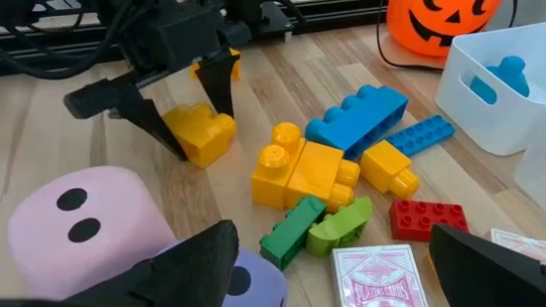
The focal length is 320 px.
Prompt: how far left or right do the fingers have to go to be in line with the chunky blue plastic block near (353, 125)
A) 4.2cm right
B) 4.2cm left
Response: A

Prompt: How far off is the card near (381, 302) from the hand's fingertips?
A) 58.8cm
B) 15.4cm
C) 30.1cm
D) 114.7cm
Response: B

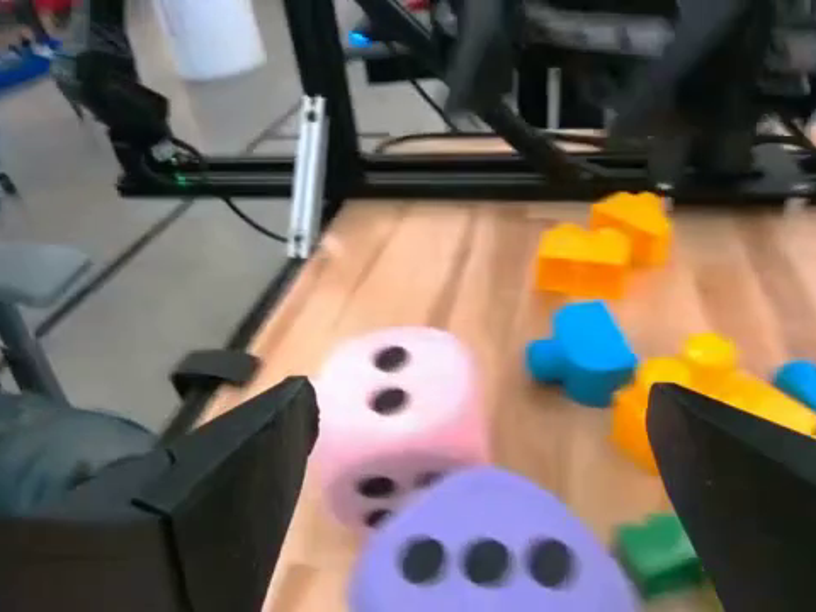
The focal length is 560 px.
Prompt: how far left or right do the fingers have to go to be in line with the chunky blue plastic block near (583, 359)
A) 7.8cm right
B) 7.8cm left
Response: A

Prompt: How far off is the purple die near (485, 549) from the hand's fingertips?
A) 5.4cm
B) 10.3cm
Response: B

